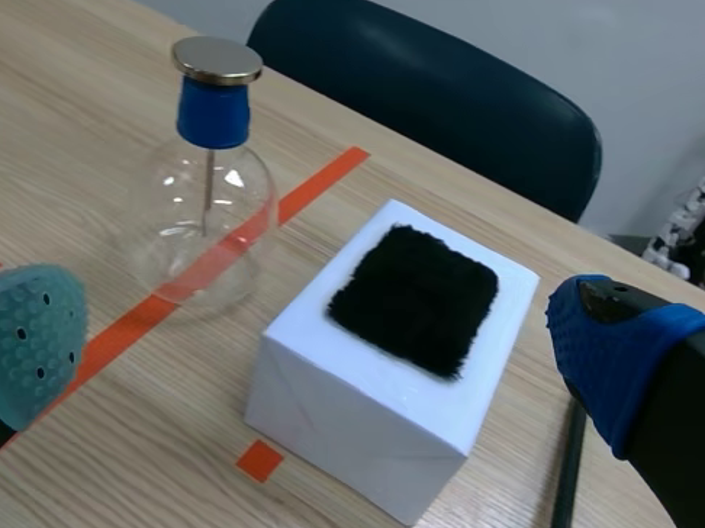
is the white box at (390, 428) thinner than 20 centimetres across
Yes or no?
Yes.
